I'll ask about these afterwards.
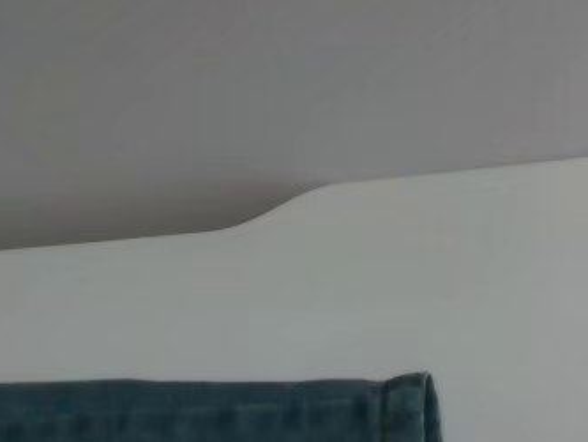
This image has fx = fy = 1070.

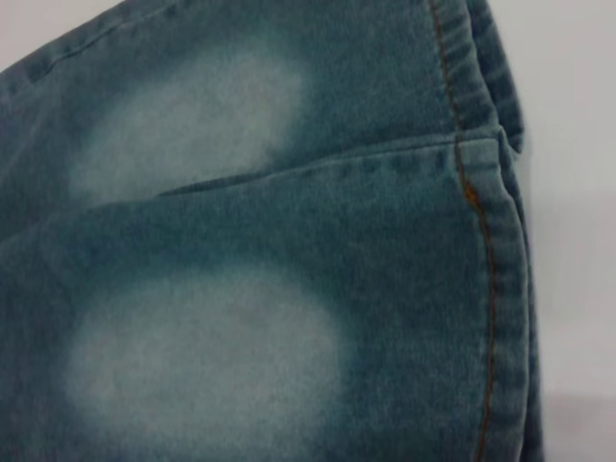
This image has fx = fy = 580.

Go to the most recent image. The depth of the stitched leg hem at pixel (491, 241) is 9in.
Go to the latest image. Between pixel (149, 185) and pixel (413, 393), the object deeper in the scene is pixel (149, 185).
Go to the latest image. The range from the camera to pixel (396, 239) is 10in.
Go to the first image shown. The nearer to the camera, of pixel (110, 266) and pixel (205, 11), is pixel (205, 11).
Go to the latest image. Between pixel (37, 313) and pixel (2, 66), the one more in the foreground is pixel (37, 313).
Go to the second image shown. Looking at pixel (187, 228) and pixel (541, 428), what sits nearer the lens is pixel (541, 428).
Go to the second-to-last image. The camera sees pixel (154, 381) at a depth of 18in.
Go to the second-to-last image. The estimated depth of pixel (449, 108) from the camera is 18in.
